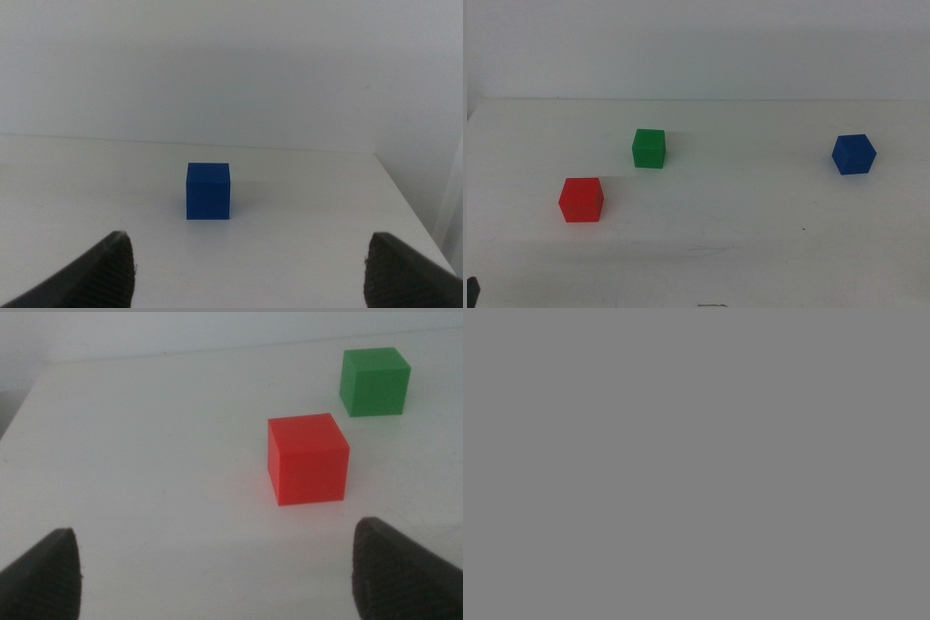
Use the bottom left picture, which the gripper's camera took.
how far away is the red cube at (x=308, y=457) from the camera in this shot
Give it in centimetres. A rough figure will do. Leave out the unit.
32
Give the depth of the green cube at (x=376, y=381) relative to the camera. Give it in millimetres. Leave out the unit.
427
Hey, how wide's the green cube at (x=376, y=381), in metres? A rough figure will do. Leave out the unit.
0.07
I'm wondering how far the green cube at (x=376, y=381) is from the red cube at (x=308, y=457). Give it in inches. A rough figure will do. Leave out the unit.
6
